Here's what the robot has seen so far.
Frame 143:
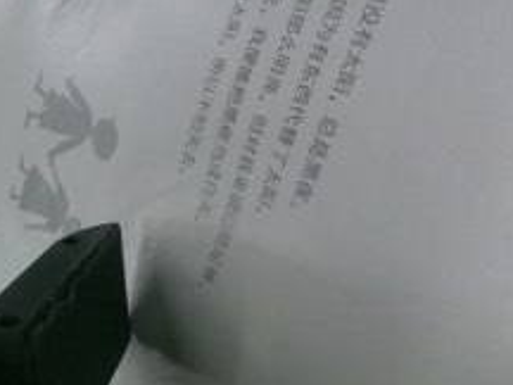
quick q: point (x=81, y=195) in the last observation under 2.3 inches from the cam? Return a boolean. False
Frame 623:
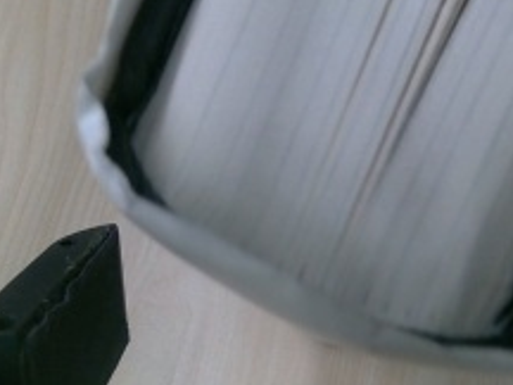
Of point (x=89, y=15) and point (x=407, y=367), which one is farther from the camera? point (x=89, y=15)
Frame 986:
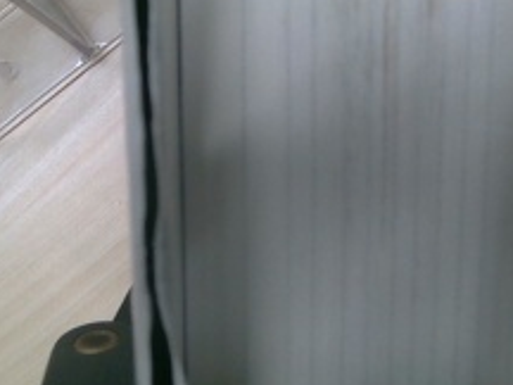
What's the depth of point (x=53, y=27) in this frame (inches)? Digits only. 10.3
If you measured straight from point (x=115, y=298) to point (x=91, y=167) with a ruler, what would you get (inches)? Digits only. 2.8
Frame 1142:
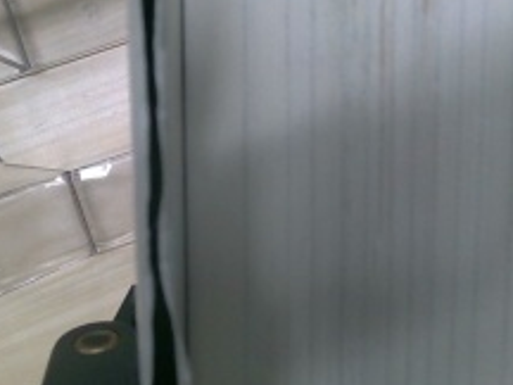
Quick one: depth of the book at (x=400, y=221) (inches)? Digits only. 2.3
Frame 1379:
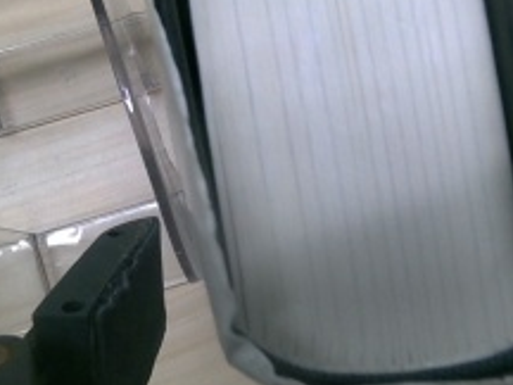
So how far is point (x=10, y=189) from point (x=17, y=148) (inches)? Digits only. 0.8
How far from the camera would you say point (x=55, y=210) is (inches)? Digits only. 10.2
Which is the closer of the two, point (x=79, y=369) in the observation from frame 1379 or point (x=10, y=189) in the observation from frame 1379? point (x=79, y=369) in the observation from frame 1379
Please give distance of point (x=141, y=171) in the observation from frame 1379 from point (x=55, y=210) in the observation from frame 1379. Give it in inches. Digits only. 1.8
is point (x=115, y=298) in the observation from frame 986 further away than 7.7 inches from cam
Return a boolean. True
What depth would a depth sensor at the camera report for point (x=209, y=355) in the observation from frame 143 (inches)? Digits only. 3.6
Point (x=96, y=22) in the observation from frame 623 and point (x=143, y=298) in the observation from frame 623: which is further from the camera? point (x=96, y=22) in the observation from frame 623
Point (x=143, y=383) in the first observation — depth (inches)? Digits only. 3.7
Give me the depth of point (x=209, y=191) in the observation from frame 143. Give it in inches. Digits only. 3.4
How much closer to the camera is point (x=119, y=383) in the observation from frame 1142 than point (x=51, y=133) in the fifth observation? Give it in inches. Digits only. 7.8
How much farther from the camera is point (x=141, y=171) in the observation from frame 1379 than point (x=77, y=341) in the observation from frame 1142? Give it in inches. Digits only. 7.5
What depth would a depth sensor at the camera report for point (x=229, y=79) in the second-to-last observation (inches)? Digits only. 2.3
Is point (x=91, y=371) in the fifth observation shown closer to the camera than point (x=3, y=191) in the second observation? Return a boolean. True
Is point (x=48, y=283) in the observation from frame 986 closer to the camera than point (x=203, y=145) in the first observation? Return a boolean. False
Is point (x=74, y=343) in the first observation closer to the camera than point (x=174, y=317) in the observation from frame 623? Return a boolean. True
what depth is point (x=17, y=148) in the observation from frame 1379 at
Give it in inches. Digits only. 10.3
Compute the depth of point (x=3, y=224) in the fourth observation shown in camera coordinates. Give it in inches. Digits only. 10.7
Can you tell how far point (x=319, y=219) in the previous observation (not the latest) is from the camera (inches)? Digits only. 2.3
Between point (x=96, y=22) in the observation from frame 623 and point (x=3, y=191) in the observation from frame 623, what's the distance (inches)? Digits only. 4.3
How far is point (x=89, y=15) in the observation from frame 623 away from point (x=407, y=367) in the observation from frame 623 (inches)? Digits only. 10.0
